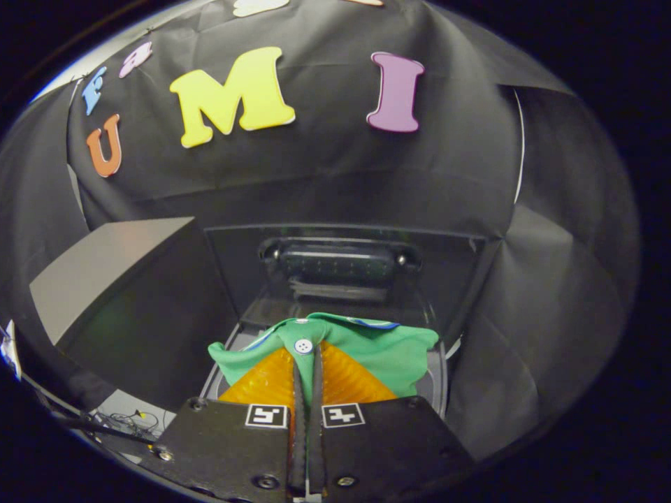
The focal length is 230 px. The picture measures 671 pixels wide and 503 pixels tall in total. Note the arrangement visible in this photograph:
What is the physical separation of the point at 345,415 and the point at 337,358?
6.0 cm

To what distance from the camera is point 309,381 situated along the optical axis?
0.099m

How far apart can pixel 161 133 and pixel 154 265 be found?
578 millimetres

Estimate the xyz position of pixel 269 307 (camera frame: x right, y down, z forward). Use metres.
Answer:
(-0.102, 0.100, 0.332)

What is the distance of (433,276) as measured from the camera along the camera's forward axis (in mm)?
255

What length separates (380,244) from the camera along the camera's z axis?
24.0cm

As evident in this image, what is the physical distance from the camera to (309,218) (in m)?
0.634

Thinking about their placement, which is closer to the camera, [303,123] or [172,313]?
[172,313]

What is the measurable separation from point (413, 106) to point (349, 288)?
0.527 metres

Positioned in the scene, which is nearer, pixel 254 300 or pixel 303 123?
pixel 254 300

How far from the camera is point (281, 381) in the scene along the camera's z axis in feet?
0.310

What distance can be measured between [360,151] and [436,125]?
0.229 m

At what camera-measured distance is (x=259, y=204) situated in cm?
61.2

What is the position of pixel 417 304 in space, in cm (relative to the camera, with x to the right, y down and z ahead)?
(11.2, 8.0, 28.2)

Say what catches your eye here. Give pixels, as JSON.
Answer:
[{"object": "green shirt", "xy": [395, 349]}]

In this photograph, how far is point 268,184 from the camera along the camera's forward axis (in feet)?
1.889

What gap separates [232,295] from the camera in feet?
1.071
